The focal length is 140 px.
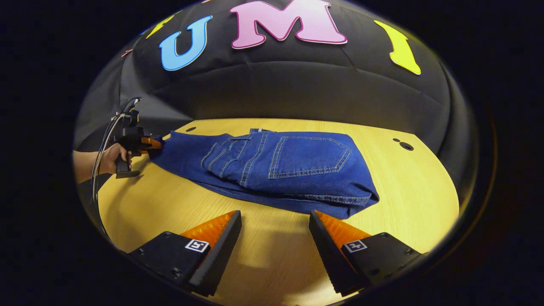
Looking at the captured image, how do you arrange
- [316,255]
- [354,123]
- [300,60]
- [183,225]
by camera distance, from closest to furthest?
1. [316,255]
2. [183,225]
3. [300,60]
4. [354,123]

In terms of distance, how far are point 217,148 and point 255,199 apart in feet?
0.429

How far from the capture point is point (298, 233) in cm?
13.8

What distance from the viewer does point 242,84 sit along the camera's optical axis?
0.415 metres

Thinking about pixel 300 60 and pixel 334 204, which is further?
pixel 300 60

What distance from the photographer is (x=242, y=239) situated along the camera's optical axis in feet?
0.441

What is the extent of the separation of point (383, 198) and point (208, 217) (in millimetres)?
272

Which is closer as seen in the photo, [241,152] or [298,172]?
[298,172]

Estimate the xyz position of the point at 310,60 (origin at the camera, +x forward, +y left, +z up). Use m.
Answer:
(0.297, -0.111, 0.320)

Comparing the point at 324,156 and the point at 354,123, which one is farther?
the point at 354,123

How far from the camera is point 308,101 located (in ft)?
1.340

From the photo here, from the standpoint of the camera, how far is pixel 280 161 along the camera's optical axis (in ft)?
0.685

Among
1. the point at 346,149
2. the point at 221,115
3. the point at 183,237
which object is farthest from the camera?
the point at 221,115

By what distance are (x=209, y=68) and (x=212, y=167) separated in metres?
0.452

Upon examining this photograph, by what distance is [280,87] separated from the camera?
395 millimetres

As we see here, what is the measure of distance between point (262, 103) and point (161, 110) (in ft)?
2.026

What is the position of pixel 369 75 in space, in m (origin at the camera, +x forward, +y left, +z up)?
(0.262, -0.295, 0.282)

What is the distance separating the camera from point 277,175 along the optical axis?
7.38 inches

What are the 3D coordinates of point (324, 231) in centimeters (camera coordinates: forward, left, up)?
(9.6, -4.5, -7.4)

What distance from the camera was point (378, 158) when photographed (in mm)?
243

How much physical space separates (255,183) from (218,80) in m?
0.472

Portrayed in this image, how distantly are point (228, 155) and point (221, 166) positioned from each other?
0.029m

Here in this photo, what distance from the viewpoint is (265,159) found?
0.716ft
